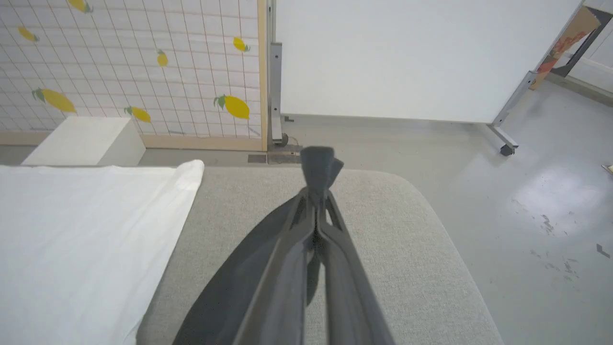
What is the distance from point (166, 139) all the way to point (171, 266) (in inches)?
30.69

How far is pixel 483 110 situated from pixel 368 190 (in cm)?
111.9

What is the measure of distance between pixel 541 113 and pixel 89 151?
2436 millimetres

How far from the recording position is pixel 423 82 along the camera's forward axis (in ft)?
3.360

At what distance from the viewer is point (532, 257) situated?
2.561 feet

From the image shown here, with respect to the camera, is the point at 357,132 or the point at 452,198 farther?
the point at 357,132

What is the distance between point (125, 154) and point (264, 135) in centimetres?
48.5

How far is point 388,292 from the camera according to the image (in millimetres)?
292

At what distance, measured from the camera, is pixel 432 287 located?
0.305 meters

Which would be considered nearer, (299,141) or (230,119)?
(230,119)

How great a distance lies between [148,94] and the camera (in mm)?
772

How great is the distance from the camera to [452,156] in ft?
3.646

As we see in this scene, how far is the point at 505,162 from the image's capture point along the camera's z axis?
44.00 inches

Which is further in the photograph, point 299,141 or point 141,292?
point 299,141

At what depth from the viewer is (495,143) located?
122.6 centimetres

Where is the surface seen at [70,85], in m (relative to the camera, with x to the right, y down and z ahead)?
(-0.765, -0.277, 0.723)

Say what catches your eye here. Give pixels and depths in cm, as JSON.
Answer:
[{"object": "garment", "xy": [86, 230], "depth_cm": 29.7}, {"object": "grey cushion", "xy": [383, 230], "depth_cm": 36.1}]

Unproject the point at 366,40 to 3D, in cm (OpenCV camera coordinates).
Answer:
(22.2, -49.4, 88.2)
